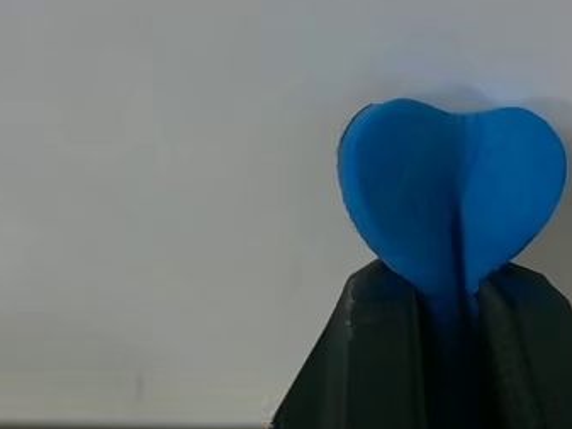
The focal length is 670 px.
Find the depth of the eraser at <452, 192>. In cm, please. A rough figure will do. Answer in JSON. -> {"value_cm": 9}
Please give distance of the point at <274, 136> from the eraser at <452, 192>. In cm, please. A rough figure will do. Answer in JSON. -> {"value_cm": 3}
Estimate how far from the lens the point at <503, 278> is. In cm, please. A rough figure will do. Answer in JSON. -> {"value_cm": 8}
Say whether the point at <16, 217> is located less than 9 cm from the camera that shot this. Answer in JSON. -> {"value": false}
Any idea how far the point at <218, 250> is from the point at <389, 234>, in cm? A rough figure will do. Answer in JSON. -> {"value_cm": 4}
